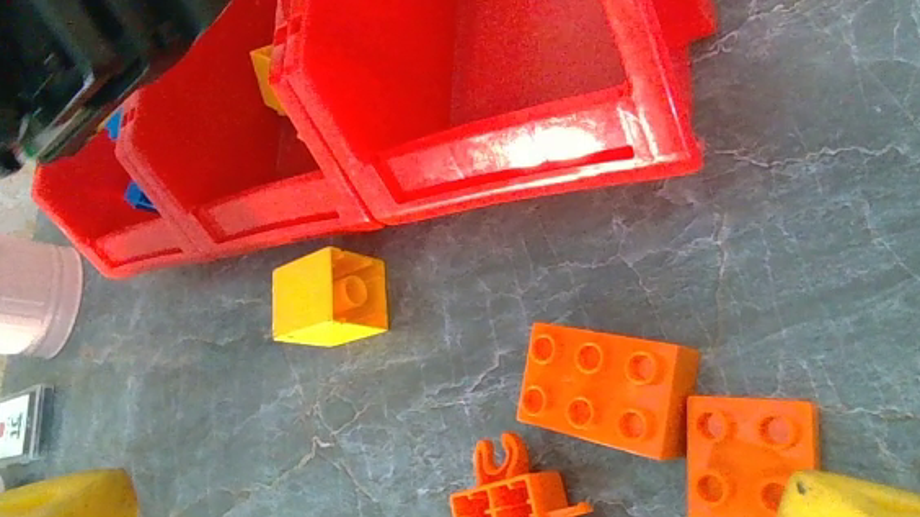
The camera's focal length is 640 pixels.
<question>Which way, right or left, would the orange legos travel in the picture if someone kicked it straight at the yellow cube at pixel (330, 297)? Answer in JSON.</question>
<answer>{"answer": "left"}</answer>
<question>If a robot sorting these two by position mixed up its rule and ordered them left-to-right instead of right-to-left, which comes first, the yellow cube at pixel (330, 297) or the orange legos? Answer in JSON.</question>
<answer>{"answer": "the yellow cube"}</answer>
